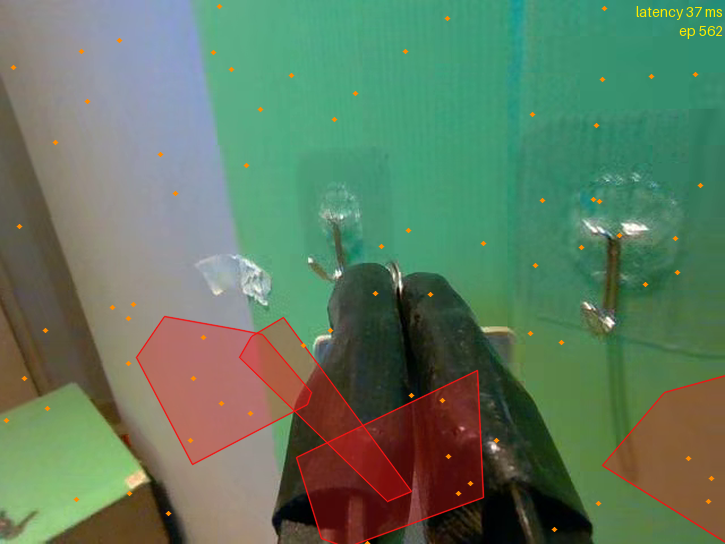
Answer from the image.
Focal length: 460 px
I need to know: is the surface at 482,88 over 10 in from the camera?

No.

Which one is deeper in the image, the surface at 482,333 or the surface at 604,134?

The surface at 604,134.

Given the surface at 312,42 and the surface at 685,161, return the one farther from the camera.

The surface at 312,42.

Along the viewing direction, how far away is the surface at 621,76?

4.1 in.

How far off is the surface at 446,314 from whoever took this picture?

3.0 in.

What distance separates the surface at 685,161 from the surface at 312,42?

5.2 in.

